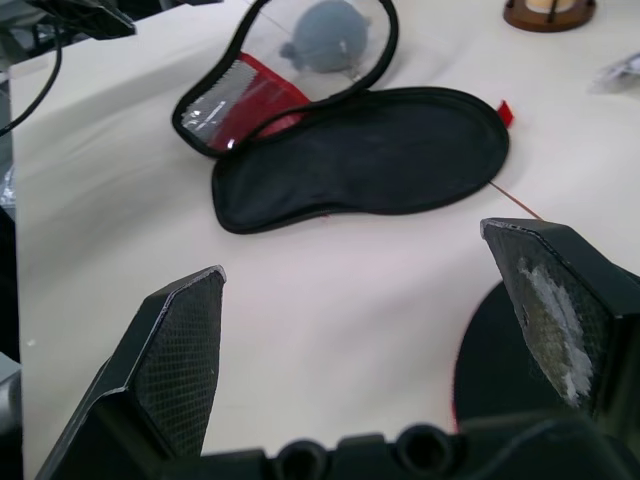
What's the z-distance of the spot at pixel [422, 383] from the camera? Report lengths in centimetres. 21.4cm
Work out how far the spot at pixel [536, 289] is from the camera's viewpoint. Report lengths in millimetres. 77mm
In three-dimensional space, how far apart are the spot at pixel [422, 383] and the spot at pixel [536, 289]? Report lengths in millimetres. 154mm
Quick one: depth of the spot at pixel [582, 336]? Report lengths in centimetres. 6.4cm
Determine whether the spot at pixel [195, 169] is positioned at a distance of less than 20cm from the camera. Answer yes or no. no
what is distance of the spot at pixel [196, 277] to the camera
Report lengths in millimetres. 87mm
